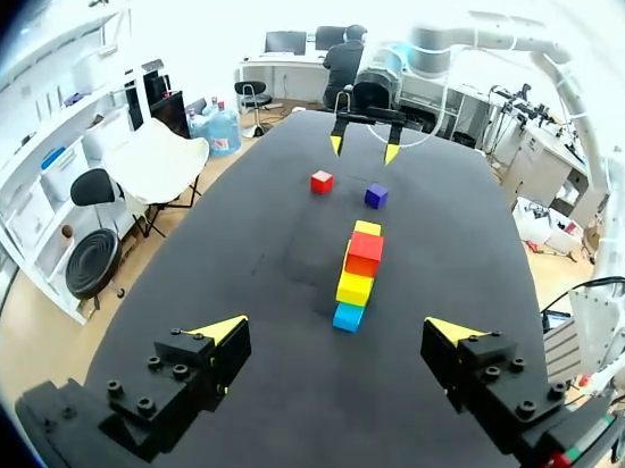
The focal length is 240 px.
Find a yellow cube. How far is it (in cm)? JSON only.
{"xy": [355, 287], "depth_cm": 22.5}
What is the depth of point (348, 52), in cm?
153.9
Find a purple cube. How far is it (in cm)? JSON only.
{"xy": [375, 197], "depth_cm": 42.3}
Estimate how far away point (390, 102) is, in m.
0.395
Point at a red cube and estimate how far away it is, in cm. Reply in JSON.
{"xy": [365, 248], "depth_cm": 22.1}
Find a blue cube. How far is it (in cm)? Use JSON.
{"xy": [348, 316], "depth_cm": 26.4}
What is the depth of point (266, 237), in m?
0.370
